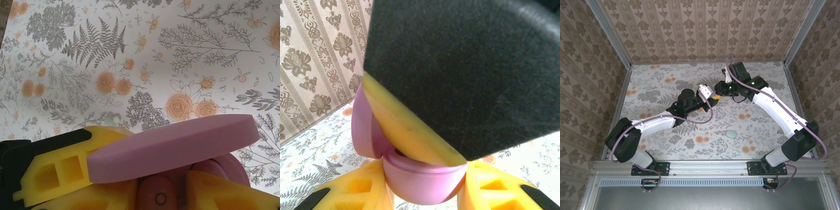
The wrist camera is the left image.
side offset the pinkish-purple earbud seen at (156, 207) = left 0.2 cm
